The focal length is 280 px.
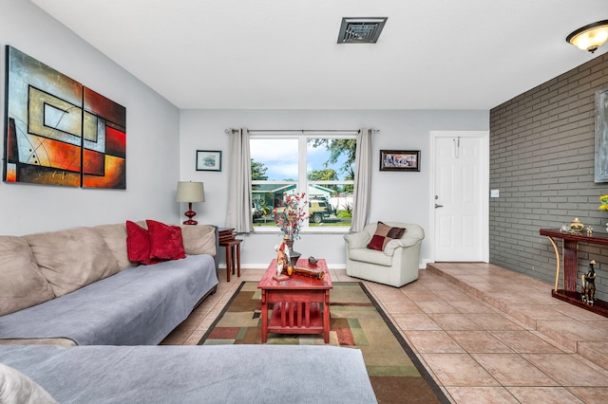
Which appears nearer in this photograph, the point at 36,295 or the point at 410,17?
the point at 36,295

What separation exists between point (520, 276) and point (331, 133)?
3338 mm

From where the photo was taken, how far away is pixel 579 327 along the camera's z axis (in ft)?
7.62

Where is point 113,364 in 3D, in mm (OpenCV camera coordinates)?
(-652, 557, 974)

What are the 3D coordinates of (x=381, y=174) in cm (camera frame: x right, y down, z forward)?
(127, -46, 466)

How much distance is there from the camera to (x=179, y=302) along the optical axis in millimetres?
2326

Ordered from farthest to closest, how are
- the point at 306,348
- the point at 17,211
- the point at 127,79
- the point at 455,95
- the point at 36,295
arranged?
the point at 455,95 → the point at 127,79 → the point at 17,211 → the point at 36,295 → the point at 306,348

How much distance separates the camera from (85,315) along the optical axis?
1.57 meters

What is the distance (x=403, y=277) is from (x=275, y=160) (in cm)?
265

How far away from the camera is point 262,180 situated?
4.77 metres

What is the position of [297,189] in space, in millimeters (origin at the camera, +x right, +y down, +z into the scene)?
(-103, -213, 4730)

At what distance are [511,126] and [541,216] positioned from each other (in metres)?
1.40

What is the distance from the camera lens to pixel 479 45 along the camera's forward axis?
2.71 metres

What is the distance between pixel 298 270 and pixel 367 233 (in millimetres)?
2077

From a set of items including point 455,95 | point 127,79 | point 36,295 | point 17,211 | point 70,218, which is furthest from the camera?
point 455,95

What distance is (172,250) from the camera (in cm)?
297

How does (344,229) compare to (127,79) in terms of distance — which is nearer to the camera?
(127,79)

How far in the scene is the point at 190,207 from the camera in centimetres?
430

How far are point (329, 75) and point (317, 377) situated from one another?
3.24 metres

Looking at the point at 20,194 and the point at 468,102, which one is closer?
the point at 20,194

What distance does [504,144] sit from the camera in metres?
4.28

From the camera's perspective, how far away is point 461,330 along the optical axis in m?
2.49

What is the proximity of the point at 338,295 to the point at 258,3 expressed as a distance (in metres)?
2.98
